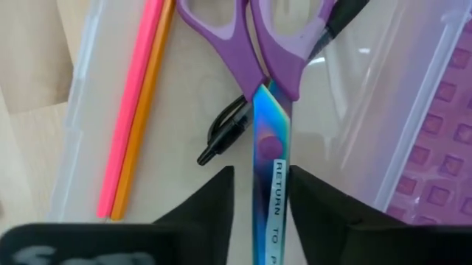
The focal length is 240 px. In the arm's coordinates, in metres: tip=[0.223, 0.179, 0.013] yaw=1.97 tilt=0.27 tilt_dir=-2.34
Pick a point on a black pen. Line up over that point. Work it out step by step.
Black pen: at (229, 132)
Going straight down, the gripper lands at: (259, 173)
Error right in the image ≈ -0.015 m
Error up in the image ≈ 0.017 m
Image right, in the arm's axes = (cos(yaw), sin(yaw)) = (cos(1.97), sin(1.97)) = (-0.389, 0.921)
Image up, in the arm's axes = (-sin(yaw), cos(yaw)) = (-0.921, -0.389)
Move = error right × image right + error up × image up = -0.015 × (-0.389, 0.921) + 0.017 × (-0.921, -0.389) = (-0.010, -0.020) m
Target = tip + move = (0.223, 0.179) + (-0.010, -0.020) = (0.213, 0.159) m
Distance to move = √((-0.010)² + (-0.020)²) = 0.022 m
Lined up to begin with (within 0.02 m)? 0.022 ≥ 0.02, so no
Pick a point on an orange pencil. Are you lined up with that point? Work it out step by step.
Orange pencil: at (138, 131)
Going straight down, the gripper lands at: (259, 173)
Error right in the image ≈ -0.066 m
Error up in the image ≈ 0.017 m
Image right, in the arm's axes = (cos(yaw), sin(yaw)) = (cos(1.97), sin(1.97)) = (-0.389, 0.921)
Image up, in the arm's axes = (-sin(yaw), cos(yaw)) = (-0.921, -0.389)
Move = error right × image right + error up × image up = -0.066 × (-0.389, 0.921) + 0.017 × (-0.921, -0.389) = (0.010, -0.067) m
Target = tip + move = (0.223, 0.179) + (0.010, -0.067) = (0.233, 0.112) m
Distance to move = √(0.010² + (-0.067)²) = 0.068 m
Lined up (within 0.02 m)? 0.068 ≥ 0.02, so no
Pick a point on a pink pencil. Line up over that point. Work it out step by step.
Pink pencil: at (136, 96)
Going straight down, the gripper lands at: (259, 173)
Error right in the image ≈ -0.066 m
Error up in the image ≈ 0.036 m
Image right, in the arm's axes = (cos(yaw), sin(yaw)) = (cos(1.97), sin(1.97)) = (-0.389, 0.921)
Image up, in the arm's axes = (-sin(yaw), cos(yaw)) = (-0.921, -0.389)
Move = error right × image right + error up × image up = -0.066 × (-0.389, 0.921) + 0.036 × (-0.921, -0.389) = (-0.007, -0.075) m
Target = tip + move = (0.223, 0.179) + (-0.007, -0.075) = (0.216, 0.104) m
Distance to move = √((-0.007)² + (-0.075)²) = 0.075 m
Lined up to begin with (within 0.02 m)? 0.075 ≥ 0.02, so no
